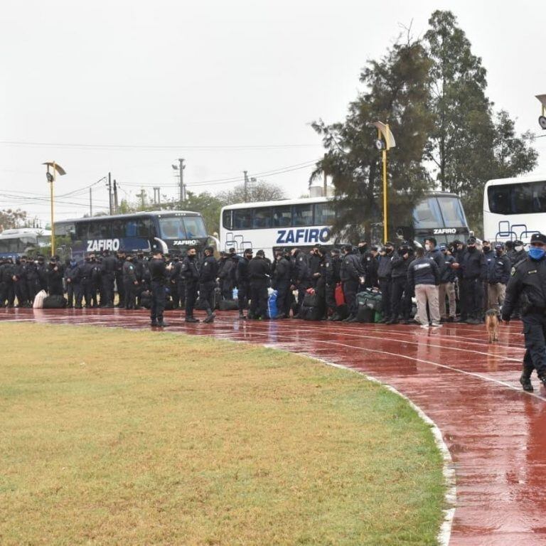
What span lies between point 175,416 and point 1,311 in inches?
1003

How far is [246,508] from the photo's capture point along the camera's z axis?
651 centimetres

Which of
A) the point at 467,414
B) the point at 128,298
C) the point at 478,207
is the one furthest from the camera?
the point at 478,207

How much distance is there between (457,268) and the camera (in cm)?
2064

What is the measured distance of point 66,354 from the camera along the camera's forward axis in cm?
1741

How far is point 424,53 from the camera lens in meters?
33.1

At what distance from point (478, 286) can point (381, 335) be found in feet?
9.91

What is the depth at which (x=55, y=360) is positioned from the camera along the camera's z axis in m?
16.3

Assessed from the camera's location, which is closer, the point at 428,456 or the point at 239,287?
the point at 428,456

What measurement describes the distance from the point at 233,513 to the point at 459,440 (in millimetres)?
2921

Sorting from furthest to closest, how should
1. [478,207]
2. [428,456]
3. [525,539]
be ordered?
[478,207] > [428,456] > [525,539]

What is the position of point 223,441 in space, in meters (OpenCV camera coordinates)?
(-0.44, 1.49, 8.80)

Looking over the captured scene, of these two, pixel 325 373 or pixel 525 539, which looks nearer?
pixel 525 539

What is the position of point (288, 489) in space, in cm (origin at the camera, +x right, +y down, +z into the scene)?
(11, 152, 700)

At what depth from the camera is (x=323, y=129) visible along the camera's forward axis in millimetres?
32094

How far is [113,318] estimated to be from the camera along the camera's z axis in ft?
89.7

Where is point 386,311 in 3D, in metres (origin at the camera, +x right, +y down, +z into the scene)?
(2.48, 0.85, 21.78)

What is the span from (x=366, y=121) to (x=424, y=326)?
13.0 meters

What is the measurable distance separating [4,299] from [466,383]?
27.6 m

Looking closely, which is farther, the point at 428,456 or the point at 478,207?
the point at 478,207

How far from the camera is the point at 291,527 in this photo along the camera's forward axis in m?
6.07

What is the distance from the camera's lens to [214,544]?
5.81 m

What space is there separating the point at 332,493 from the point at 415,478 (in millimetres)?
689
